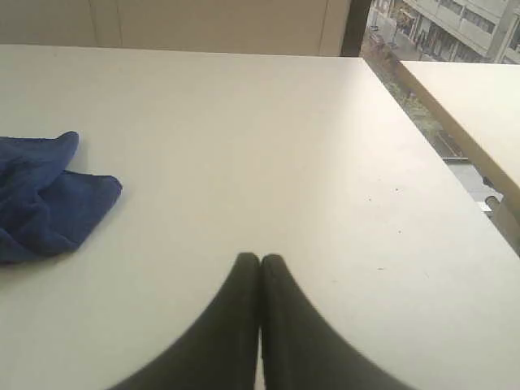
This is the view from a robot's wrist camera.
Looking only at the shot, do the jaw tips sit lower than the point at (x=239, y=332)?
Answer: No.
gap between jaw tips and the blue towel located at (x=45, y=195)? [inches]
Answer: 11.5 inches, roughly.
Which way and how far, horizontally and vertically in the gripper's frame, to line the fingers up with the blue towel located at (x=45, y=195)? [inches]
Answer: Move the gripper 7.1 inches to the left and 2.5 inches down.
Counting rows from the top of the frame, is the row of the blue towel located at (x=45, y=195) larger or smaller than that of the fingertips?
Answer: The row number is smaller for the blue towel located at (x=45, y=195).
